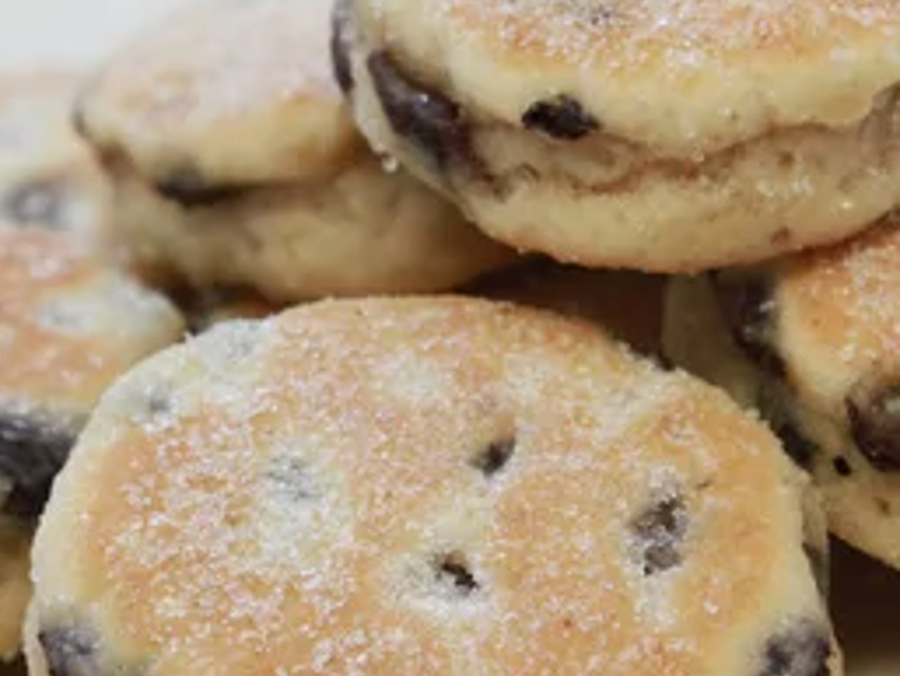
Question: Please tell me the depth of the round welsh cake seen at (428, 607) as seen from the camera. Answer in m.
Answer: 0.312 metres

